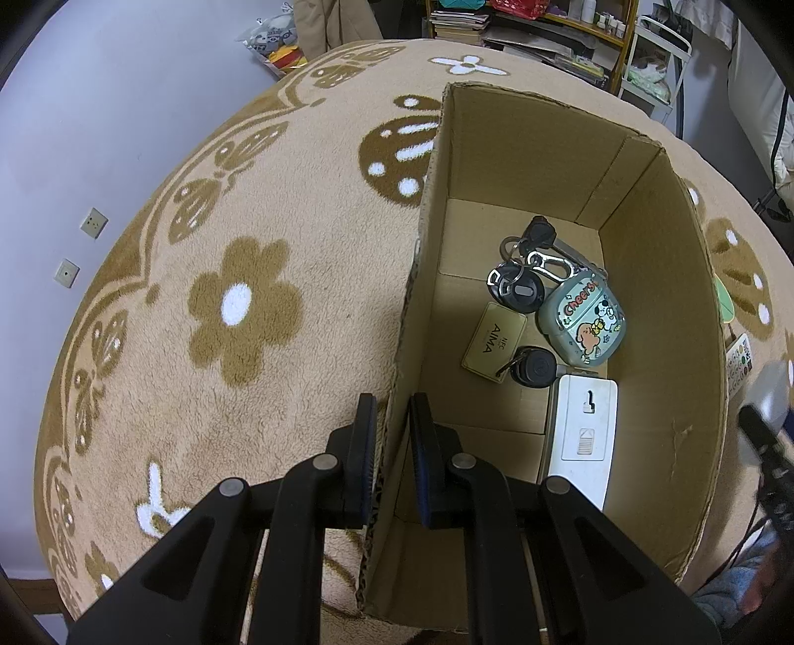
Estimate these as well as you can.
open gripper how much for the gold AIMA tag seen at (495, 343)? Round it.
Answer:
Close to 3 cm.
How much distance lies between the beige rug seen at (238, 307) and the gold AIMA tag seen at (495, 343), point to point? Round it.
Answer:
approx 19 cm
